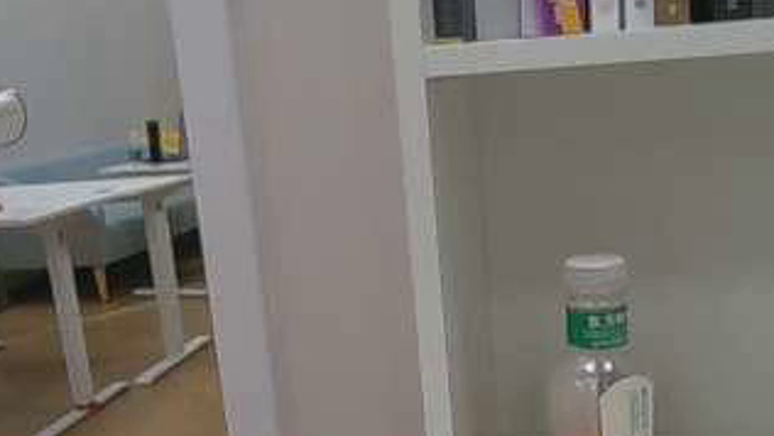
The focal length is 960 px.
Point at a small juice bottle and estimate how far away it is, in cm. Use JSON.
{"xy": [601, 405], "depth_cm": 60.6}
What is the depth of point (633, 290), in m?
0.811
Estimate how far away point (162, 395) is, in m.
3.411
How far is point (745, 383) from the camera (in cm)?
81.5
